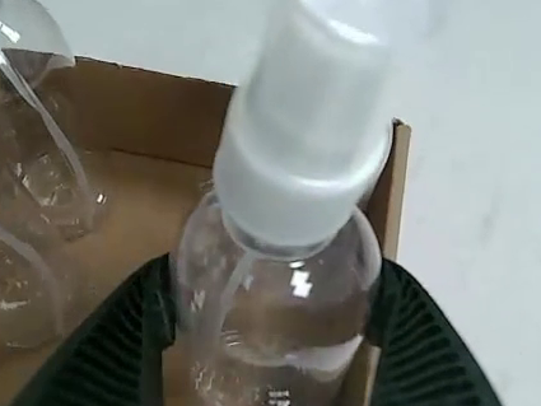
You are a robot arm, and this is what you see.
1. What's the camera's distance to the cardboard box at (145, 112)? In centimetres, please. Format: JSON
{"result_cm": 23}
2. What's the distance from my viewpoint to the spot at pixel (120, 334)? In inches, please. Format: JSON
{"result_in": 4}
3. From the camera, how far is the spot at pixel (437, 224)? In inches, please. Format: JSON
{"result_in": 9}
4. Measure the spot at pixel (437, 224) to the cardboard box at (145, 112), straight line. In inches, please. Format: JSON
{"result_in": 5}
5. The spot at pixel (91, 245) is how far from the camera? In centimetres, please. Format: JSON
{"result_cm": 23}
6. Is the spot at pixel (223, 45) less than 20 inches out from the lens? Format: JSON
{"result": true}
